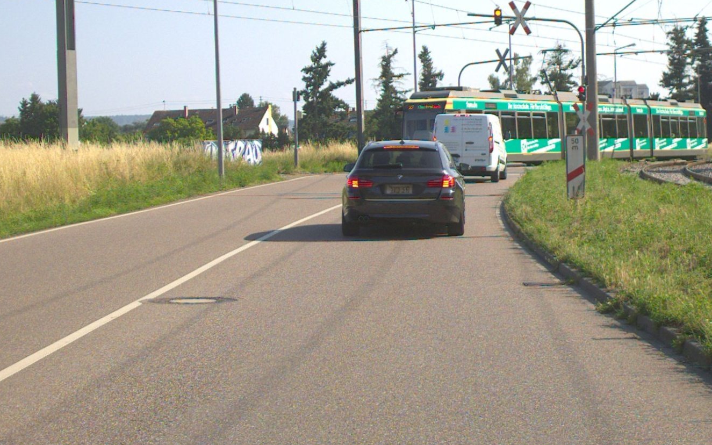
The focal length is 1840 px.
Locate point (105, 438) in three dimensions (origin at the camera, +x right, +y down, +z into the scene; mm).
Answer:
(-1275, 1091, 9393)

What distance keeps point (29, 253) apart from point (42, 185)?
42.2ft

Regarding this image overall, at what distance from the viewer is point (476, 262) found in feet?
71.2

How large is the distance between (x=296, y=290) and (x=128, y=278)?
261 cm

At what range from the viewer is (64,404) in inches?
415

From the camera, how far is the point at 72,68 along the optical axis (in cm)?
4659

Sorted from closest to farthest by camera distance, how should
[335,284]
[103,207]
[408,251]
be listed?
1. [335,284]
2. [408,251]
3. [103,207]

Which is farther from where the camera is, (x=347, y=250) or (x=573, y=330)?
(x=347, y=250)

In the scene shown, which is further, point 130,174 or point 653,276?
point 130,174

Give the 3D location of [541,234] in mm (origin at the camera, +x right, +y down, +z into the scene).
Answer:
(2616, 169, 25873)

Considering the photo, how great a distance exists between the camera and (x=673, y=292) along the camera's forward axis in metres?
14.6

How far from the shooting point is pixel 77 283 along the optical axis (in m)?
19.3

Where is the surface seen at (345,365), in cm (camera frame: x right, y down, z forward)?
(-7, 94, 1215)

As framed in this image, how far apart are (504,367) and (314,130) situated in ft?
196

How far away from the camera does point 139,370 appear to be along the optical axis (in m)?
12.0

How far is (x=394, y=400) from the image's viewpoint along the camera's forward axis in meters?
10.7

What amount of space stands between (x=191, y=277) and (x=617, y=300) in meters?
5.38

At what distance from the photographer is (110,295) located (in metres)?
17.8

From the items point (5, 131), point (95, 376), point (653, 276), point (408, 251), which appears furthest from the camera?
point (5, 131)

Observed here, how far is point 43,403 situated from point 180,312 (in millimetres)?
5274

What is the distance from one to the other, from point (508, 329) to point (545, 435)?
16.5ft

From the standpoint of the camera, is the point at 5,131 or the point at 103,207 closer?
the point at 103,207

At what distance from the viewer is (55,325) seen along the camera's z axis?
1488cm
